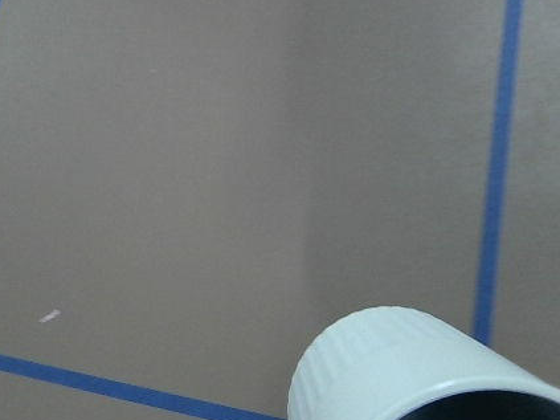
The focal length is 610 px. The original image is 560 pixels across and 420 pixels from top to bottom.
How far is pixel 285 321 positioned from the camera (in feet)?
1.225

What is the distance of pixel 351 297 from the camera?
1.207 feet

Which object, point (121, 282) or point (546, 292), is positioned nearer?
point (546, 292)

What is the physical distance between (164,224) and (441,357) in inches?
10.16

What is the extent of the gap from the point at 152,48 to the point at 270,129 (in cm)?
11.3

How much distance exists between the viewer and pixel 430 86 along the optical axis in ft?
1.272

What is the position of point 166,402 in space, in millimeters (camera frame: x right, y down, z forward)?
(-70, 118, 379)

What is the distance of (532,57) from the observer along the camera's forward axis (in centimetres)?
37.8

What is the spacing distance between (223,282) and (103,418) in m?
0.112

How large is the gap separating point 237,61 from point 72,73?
0.129 metres

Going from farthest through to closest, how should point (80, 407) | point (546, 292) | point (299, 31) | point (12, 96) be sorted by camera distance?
point (12, 96) > point (299, 31) > point (80, 407) > point (546, 292)

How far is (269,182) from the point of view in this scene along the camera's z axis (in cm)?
39.7

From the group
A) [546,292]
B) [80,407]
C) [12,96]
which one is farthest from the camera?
[12,96]

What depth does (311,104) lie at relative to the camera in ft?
1.322

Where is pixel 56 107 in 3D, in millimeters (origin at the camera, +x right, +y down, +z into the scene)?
(-166, -76, 448)

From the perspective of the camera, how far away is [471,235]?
0.361 metres

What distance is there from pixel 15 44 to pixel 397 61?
0.295 meters

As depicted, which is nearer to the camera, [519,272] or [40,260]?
[519,272]

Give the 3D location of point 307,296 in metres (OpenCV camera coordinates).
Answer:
(0.017, 0.052, 0.374)

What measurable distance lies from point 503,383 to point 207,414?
24.1cm

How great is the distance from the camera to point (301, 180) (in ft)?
1.286

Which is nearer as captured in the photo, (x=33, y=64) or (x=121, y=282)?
(x=121, y=282)

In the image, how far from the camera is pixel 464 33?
0.391 m
